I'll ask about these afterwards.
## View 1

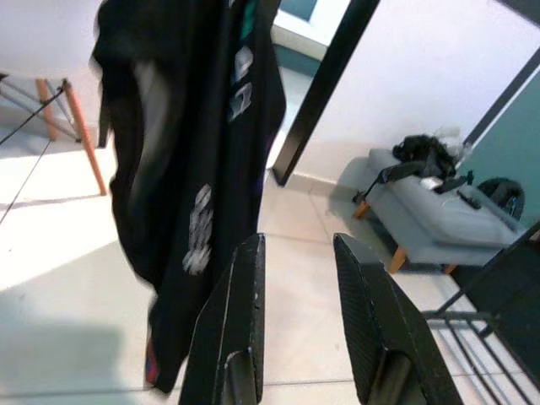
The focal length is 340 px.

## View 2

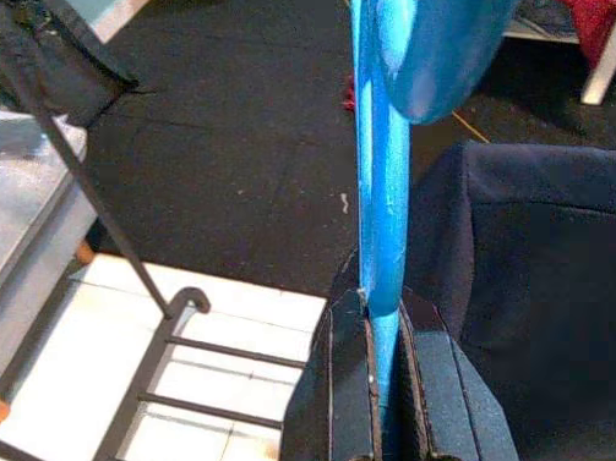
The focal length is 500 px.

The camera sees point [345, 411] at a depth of 6.8 cm.
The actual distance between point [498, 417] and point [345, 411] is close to 2.3 cm.
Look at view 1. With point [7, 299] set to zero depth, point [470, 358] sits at 34.9 cm.
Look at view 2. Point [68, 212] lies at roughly 92.3 cm from the camera.
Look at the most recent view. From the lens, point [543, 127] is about 125.4 cm away.
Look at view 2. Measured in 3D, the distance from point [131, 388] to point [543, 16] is 124.2 cm.
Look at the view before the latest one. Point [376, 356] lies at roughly 6.7 cm from the camera.
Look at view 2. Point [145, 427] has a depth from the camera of 86.8 cm.
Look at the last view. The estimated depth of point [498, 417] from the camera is 7.0 cm.
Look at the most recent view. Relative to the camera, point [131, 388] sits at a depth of 82.7 cm.
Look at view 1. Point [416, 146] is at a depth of 133.1 cm.
